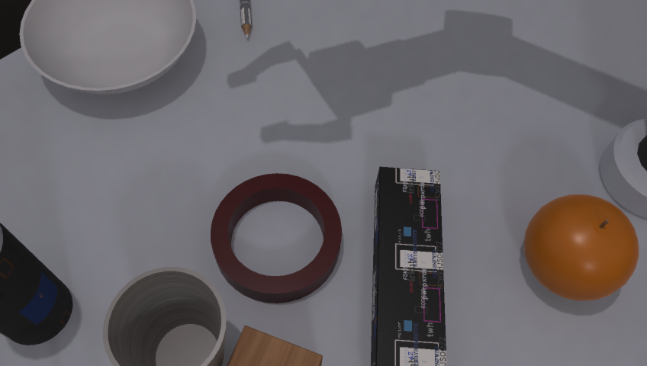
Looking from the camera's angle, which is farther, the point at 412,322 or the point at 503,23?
the point at 503,23

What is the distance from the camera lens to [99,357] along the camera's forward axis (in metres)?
0.45

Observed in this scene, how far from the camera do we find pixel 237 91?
572mm

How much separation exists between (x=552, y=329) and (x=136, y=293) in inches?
12.33

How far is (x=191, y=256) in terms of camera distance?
0.49m

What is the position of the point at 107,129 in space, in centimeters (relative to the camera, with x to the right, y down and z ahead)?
(-19.5, -4.8, 54.7)

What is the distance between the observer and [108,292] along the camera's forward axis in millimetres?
475

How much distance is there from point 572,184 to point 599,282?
127 millimetres

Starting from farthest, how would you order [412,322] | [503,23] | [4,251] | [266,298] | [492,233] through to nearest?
[503,23]
[492,233]
[266,298]
[412,322]
[4,251]

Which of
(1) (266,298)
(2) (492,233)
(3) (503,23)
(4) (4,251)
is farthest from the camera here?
(3) (503,23)

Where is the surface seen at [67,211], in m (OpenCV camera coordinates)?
(-0.214, 0.024, 0.507)

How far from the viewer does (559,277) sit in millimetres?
441

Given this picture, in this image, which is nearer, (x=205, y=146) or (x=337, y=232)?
(x=337, y=232)

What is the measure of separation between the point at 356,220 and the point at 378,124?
100mm

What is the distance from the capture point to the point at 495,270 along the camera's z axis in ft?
1.62

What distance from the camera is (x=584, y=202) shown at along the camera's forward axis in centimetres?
44.8

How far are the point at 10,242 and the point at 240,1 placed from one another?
349 mm

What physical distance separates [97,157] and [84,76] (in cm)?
8.8

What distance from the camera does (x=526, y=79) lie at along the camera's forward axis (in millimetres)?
590

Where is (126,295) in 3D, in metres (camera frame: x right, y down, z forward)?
(-0.126, 0.072, 0.388)

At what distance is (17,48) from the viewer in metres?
0.85

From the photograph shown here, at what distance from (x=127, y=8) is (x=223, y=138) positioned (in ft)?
0.59
